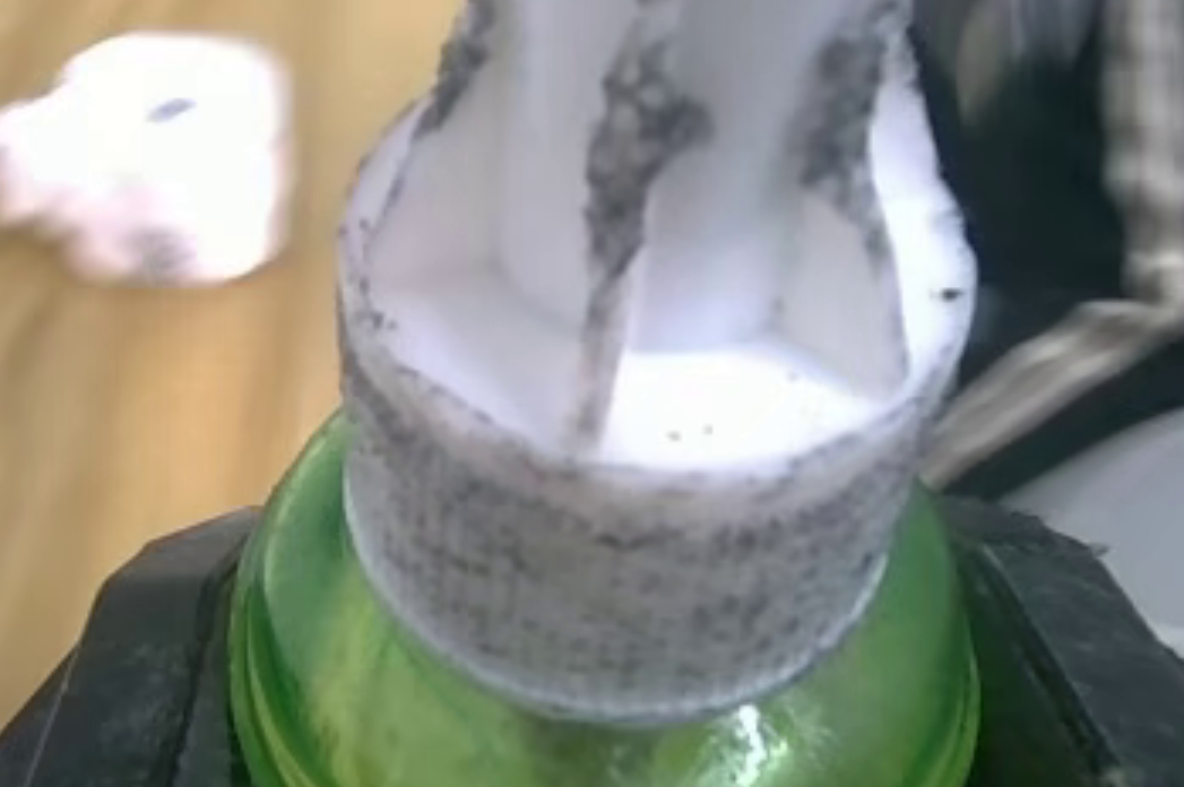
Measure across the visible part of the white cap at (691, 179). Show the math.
Actual size ~ 2.5 cm
Endpoints: (361, 179), (938, 179)
Apparent size = 938 - 361 = 577 px
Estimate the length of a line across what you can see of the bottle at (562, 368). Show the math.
Actual size ~ 2.6 cm
Endpoints: (344, 368), (955, 368)
Apparent size = 955 - 344 = 611 px
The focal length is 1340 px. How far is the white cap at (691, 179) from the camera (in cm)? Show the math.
Depth = focal length * actual size / apparent size = 1340 * 2.5 / 577 = 5.8 cm
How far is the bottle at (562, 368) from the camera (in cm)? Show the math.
Depth = focal length * actual size / apparent size = 1340 * 2.6 / 611 = 5.7 cm
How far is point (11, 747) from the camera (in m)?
0.07
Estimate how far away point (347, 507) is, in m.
0.07
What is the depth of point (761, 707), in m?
0.06
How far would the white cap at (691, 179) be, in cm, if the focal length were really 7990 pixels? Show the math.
Depth = focal length * actual size / apparent size = 7990 * 2.5 / 577 = 34.6 cm
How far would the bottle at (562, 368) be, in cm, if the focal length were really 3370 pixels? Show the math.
Depth = focal length * actual size / apparent size = 3370 * 2.6 / 611 = 14.3 cm
